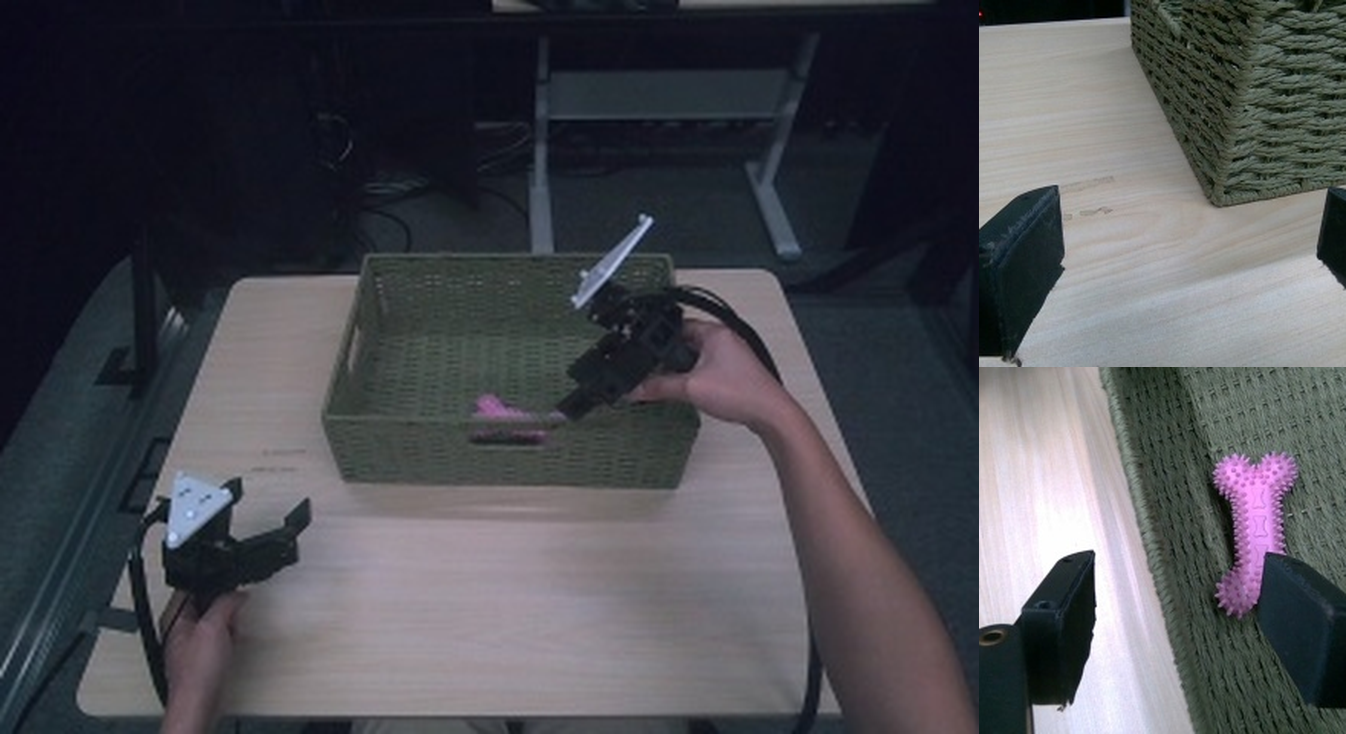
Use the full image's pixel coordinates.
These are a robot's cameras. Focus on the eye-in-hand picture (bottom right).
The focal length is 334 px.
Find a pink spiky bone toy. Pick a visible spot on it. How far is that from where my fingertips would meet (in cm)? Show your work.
Where the fingertips would meet: pixel (1171, 569), depth ≈ 11.2 cm
Pink spiky bone toy: pixel (1255, 531), depth ≈ 22.2 cm
Forward = object depth − fingertip depth = 22.2 − 11.2 = 11.0 cm
Right of the fingertips ≈ 6.5 cm
Down from the fingertips ≈ -1.9 cm
Straight-line distance = √(forward² + right² + down²) = √(11.0² + 6.5² + (-1.9)²) = 12.9 cm
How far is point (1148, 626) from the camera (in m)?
0.252
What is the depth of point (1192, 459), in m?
0.278
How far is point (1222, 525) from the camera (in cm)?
25.7
